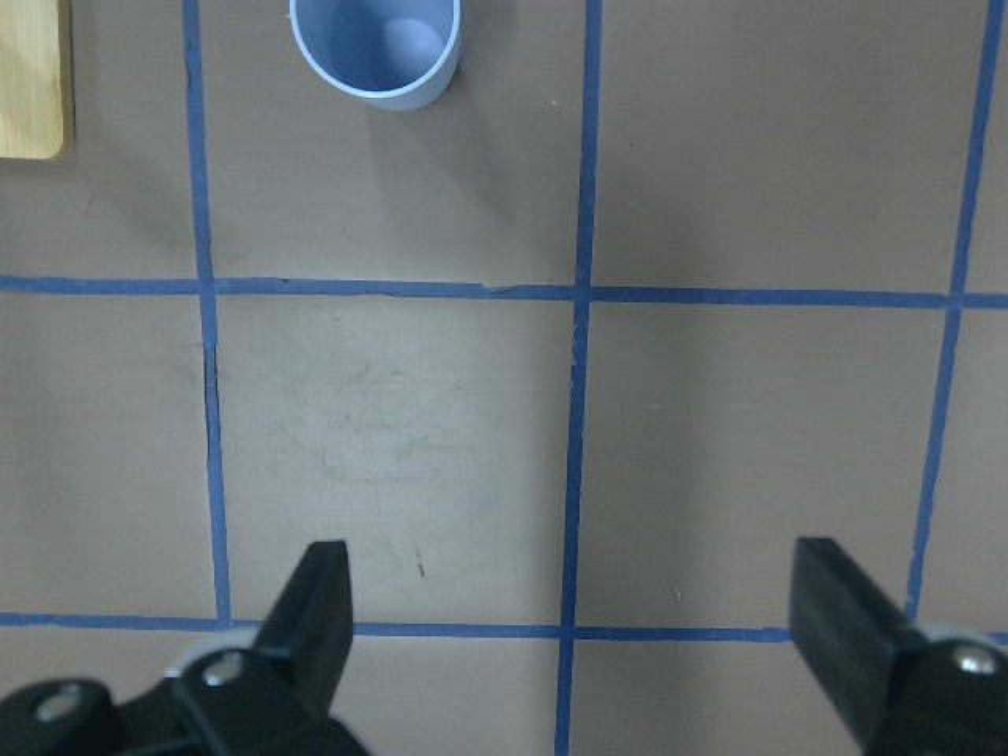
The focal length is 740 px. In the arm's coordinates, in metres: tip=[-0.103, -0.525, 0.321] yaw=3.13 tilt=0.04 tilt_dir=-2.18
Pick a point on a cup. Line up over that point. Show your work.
Cup: pixel (377, 48)
Going straight down, the gripper lands at: (534, 351)
Error right in the picture ≈ -0.091 m
Error up in the picture ≈ 0.185 m
Picture right, in the arm's axes = (cos(yaw), sin(yaw)) = (cos(3.13), sin(3.13)) = (-1.000, 0.012)
Picture up, in the arm's axes = (-sin(yaw), cos(yaw)) = (-0.012, -1.000)
Move = error right × picture right + error up × picture up = -0.091 × (-1.000, 0.012) + 0.185 × (-0.012, -1.000) = (0.089, -0.186) m
Goal = tip + move = (-0.103, -0.525) + (0.089, -0.186) = (-0.014, -0.711) m
Length of the move = √(0.089² + (-0.186)²) = 0.206 m
Lined up already (within 0.02 m)? 0.206 ≥ 0.02, so no
